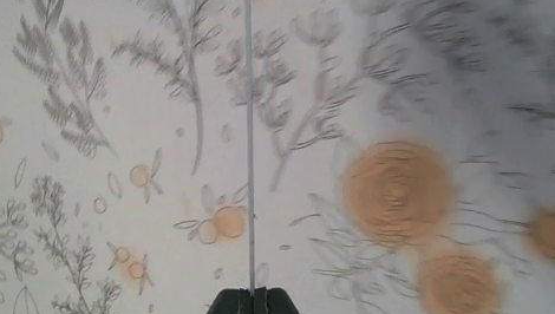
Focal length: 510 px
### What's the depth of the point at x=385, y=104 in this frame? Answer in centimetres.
Around 18.8 centimetres

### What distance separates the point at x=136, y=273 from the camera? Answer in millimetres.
Around 213 millimetres

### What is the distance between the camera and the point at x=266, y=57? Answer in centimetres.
Around 19.5 centimetres

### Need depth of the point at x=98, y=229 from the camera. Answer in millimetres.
Around 215 millimetres

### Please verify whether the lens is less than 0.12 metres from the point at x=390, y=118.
Nope

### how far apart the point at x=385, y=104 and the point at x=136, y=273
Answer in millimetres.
Around 123 millimetres

